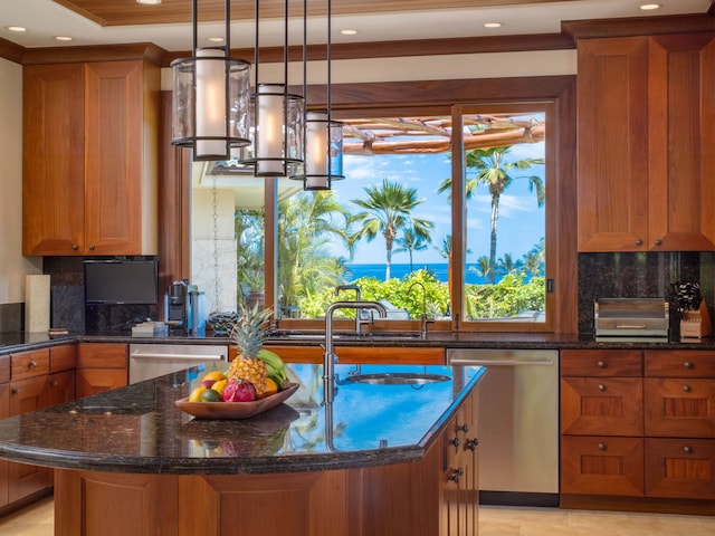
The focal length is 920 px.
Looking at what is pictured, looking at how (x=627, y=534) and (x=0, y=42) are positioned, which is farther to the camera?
(x=0, y=42)

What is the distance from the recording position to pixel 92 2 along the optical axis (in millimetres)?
4988

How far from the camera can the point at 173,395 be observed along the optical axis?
3150 mm

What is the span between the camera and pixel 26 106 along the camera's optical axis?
586cm

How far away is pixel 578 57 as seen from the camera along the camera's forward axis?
207 inches

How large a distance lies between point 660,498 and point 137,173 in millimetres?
3597

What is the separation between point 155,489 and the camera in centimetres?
238

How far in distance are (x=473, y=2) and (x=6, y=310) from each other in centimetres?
336

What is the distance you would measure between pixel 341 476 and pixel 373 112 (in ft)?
12.4

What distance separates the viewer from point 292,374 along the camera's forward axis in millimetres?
3680

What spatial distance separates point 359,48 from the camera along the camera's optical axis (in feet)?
18.7

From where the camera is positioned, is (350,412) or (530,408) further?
(530,408)

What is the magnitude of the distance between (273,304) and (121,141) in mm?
1395

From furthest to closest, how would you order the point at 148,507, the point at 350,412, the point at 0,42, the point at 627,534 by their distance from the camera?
the point at 0,42, the point at 627,534, the point at 350,412, the point at 148,507

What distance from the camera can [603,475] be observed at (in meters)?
4.93

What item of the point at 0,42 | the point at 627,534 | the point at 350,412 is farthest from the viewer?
the point at 0,42

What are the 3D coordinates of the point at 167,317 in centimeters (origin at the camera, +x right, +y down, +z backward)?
(-122, 32, -588)

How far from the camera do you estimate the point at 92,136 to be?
5797 mm

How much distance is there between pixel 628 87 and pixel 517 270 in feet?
4.08

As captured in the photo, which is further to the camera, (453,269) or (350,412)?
(453,269)

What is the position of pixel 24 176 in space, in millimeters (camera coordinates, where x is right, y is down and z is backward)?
(-2123, -580, -5867)

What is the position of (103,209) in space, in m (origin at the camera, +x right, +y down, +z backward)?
(-1.59, -0.37, -5.78)

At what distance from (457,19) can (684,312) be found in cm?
207
